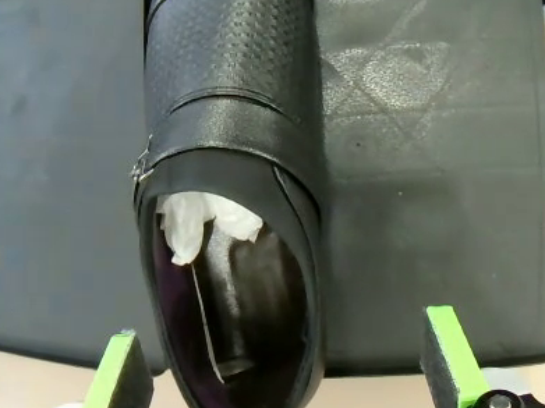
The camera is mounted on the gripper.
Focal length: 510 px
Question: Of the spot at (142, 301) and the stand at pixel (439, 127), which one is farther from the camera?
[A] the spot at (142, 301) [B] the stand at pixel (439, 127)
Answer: [A]

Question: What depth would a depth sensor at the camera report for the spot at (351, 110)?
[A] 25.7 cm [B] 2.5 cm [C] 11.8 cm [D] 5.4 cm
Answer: [A]

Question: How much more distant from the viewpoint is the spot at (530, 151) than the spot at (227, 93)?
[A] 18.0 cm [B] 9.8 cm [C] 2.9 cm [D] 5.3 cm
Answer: [D]

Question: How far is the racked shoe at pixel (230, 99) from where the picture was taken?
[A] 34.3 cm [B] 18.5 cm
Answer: [B]

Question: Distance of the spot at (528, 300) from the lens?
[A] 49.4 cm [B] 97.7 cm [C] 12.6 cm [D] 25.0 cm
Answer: [D]

